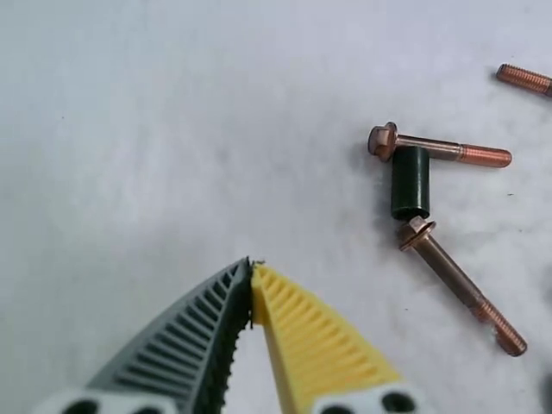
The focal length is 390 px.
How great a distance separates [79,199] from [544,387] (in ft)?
0.74

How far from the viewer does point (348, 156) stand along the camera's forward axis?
0.20 meters

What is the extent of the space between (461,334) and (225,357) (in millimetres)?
123

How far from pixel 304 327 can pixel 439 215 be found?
121 mm

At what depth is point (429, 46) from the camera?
0.768ft

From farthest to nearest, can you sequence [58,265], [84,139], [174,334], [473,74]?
[473,74] → [84,139] → [58,265] → [174,334]

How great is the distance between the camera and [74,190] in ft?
0.62

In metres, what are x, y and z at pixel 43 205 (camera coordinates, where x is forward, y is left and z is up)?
(0.184, 0.110, 0.001)

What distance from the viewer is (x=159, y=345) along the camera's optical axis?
0.09 m

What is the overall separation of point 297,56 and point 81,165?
13.2cm

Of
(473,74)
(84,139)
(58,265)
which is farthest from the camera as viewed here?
(473,74)

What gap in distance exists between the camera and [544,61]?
0.767ft

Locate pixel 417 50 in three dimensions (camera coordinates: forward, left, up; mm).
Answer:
(232, -83, 93)

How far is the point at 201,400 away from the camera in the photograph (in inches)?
3.13

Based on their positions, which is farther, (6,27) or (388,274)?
(6,27)

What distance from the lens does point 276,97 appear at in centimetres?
21.6

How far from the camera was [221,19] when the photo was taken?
236 mm

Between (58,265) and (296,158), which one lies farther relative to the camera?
(296,158)

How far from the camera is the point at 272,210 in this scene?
0.19 metres

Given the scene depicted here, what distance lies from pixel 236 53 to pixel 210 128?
0.174 feet

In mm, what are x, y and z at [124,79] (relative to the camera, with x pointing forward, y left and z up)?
(216, 85, 70)

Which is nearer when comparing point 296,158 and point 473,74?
point 296,158

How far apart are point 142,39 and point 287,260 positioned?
15.6 centimetres
